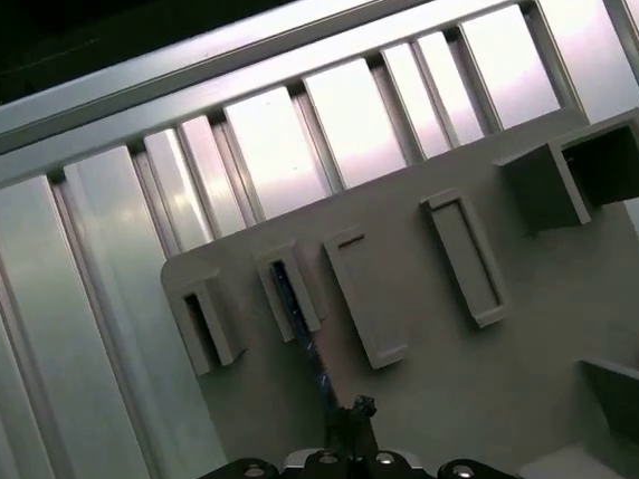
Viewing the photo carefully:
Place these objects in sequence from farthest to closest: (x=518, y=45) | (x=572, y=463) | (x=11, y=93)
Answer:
(x=11, y=93), (x=518, y=45), (x=572, y=463)

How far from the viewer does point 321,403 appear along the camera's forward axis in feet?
0.632

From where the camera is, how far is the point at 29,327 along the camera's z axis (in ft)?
0.641

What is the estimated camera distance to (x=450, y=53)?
8.25 inches

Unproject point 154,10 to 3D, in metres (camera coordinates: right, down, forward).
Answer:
(-0.378, -0.526, 0.999)

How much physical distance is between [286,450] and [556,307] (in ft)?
0.445

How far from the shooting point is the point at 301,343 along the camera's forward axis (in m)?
0.189

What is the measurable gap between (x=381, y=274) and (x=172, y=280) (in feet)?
0.301

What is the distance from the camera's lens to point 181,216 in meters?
0.200

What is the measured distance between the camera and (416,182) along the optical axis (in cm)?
19.8

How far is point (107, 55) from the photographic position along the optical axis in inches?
38.98

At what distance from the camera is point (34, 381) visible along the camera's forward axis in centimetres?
19.6

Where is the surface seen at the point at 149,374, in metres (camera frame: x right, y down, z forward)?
(-0.076, 0.060, 0.196)

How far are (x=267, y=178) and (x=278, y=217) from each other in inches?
0.77

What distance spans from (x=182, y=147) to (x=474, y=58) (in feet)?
0.469

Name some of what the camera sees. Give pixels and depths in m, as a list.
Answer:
- ram [298, 319]: 0.173 m
- plate [516, 376]: 0.196 m

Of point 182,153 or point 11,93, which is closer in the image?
point 182,153

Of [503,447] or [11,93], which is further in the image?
[11,93]
